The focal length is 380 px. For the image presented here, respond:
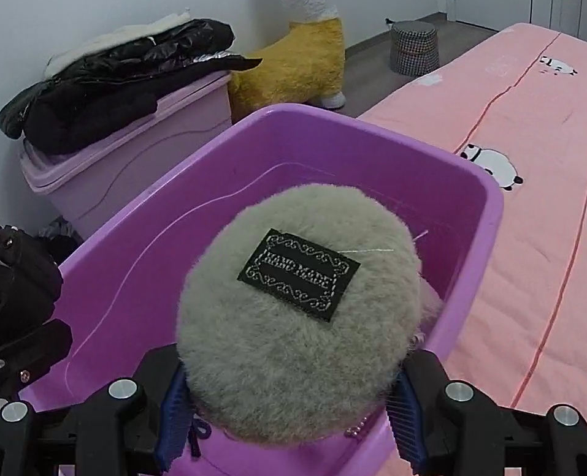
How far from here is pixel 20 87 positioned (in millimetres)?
1004

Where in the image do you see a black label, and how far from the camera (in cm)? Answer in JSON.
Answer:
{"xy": [299, 275], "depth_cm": 9.4}

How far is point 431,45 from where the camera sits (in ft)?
5.53

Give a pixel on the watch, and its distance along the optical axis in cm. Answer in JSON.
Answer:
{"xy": [3, 285], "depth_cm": 12.3}

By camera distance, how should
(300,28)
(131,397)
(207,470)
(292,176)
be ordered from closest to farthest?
(131,397)
(207,470)
(292,176)
(300,28)

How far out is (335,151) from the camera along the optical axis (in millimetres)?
364

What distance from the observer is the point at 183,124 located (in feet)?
3.38

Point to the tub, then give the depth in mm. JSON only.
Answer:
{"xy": [479, 206], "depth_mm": 274}

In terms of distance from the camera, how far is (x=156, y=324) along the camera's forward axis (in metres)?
0.35

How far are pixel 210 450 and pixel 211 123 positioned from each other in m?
0.99

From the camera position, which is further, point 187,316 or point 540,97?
point 540,97

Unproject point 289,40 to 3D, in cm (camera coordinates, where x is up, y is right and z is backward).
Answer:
(83.4, -1.4, -143.5)

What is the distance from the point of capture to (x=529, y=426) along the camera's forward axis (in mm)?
66

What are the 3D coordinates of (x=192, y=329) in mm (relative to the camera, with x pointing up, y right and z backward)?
(-25, -27, -98)

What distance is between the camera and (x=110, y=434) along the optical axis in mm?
62

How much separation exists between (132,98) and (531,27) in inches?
53.65

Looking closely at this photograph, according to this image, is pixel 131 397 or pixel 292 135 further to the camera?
pixel 292 135

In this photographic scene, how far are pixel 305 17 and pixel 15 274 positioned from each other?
1.60 metres

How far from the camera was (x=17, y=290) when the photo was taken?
12.2 cm

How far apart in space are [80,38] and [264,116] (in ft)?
3.94
